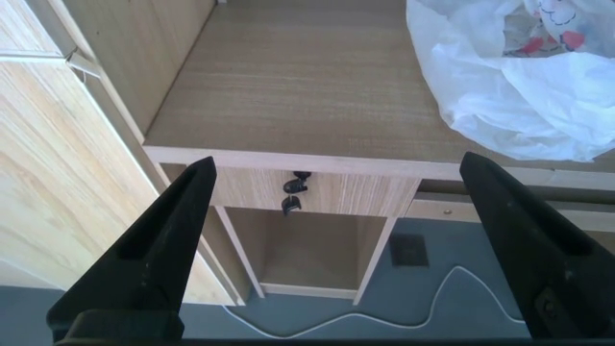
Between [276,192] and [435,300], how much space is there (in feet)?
2.218

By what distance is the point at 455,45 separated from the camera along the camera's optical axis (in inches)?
11.74

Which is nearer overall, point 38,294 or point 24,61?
point 24,61

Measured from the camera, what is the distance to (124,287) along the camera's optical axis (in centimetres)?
7.2

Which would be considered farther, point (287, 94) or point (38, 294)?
point (38, 294)

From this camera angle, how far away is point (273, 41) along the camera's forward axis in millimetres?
432

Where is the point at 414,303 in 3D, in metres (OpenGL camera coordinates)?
(0.283, -0.324, -0.847)

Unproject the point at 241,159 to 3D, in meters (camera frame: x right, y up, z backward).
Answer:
(-0.069, 0.024, -0.324)

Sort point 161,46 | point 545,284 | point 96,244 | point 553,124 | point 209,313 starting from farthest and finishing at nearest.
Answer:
point 209,313 → point 96,244 → point 161,46 → point 553,124 → point 545,284

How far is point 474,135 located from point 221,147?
24.7 centimetres

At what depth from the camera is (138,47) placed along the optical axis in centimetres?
29.8

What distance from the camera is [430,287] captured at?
0.870 m

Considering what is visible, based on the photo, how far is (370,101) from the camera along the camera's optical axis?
36.0 cm

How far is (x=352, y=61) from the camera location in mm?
406

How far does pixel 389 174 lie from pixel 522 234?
0.775 ft

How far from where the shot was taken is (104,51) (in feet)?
0.834

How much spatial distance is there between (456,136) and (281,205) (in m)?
0.208

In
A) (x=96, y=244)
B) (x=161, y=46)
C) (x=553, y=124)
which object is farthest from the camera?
(x=96, y=244)

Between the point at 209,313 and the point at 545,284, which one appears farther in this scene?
the point at 209,313

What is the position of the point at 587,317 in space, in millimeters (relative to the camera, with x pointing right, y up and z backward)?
(61, -30, -70)

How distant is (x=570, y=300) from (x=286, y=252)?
0.761 metres

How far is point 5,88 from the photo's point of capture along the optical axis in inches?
10.29

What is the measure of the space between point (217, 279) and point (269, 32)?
458 millimetres
